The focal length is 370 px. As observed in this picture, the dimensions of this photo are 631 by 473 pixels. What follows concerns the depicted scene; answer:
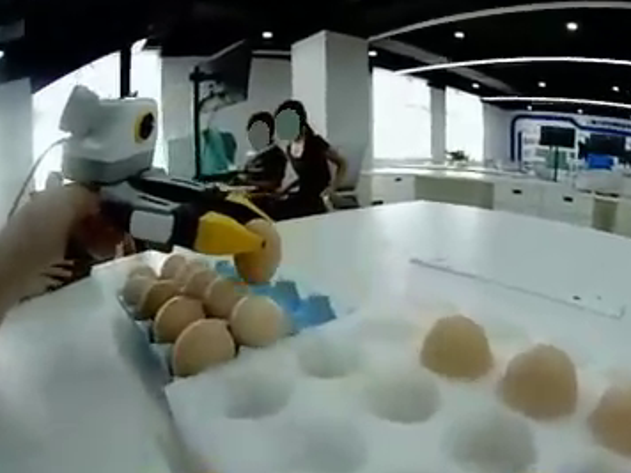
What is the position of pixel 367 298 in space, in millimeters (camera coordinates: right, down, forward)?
(54, 65, 383)

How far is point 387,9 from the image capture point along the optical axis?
12.151 ft

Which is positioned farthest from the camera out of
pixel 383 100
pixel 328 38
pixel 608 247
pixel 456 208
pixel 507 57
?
pixel 383 100

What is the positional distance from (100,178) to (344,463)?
10.09 inches

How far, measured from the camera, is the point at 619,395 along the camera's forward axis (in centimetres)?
11.6

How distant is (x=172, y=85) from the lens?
4.317 m

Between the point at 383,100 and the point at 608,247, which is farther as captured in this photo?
the point at 383,100

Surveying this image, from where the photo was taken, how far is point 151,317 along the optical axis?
27.8 cm

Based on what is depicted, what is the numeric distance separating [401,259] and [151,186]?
35.8cm

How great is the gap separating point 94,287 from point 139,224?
357 mm

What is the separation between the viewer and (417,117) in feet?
19.860

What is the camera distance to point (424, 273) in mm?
456

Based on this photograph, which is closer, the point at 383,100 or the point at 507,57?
the point at 507,57

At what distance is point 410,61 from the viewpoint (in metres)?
5.692

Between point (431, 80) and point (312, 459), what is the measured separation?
676.0cm

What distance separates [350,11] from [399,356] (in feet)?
14.931

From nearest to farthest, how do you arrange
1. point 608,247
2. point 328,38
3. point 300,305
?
point 300,305 < point 608,247 < point 328,38

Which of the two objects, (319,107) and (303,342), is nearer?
(303,342)

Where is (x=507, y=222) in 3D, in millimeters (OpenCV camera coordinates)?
(466, -50, 831)

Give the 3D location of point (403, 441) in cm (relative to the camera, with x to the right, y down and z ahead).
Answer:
(3.6, 8.7, 13.8)

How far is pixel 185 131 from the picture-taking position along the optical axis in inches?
176.40

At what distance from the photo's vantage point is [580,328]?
27.6 cm

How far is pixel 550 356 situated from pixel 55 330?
1.573ft
